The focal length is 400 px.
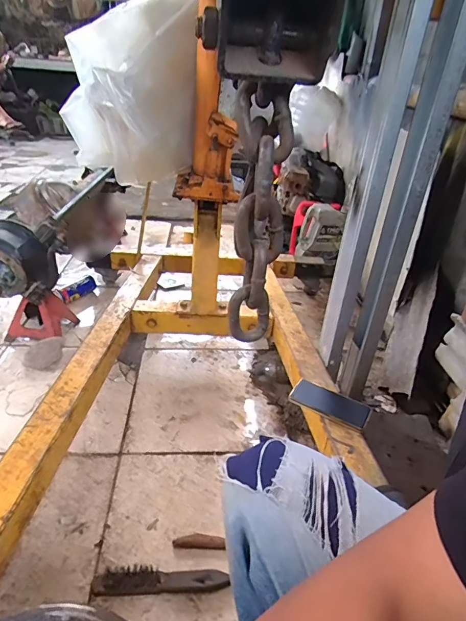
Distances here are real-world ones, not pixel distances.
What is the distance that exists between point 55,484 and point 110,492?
11.4 centimetres

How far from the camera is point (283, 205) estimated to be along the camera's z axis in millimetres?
1914

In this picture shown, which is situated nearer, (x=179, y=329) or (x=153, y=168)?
(x=153, y=168)

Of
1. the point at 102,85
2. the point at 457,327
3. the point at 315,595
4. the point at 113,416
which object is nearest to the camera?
the point at 315,595

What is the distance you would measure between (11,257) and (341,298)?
77.3cm

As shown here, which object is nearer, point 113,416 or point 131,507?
point 131,507

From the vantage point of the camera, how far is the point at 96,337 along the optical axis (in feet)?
3.330

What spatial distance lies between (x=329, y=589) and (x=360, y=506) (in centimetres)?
15.6

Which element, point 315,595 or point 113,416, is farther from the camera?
point 113,416

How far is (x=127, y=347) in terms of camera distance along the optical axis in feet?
4.263

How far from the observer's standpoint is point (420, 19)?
1.983 ft

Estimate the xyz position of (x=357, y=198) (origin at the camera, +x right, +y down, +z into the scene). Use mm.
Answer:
(254, -228, 818)

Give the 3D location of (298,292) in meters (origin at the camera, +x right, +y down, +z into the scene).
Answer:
(0.266, -0.072, 1.640)

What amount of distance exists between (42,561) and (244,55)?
84.0 centimetres

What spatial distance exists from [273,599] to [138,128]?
2.605ft

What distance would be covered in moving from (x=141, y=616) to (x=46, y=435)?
0.342 m

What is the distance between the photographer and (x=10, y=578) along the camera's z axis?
0.689m

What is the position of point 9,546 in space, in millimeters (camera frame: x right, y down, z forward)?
(-337, 357, 608)

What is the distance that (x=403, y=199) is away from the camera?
79.3 centimetres

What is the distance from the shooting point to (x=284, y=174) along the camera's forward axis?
5.968 feet

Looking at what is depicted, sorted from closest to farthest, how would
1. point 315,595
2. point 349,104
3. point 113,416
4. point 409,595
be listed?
point 409,595 → point 315,595 → point 113,416 → point 349,104

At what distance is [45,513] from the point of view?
0.791 metres

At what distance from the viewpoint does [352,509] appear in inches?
15.98
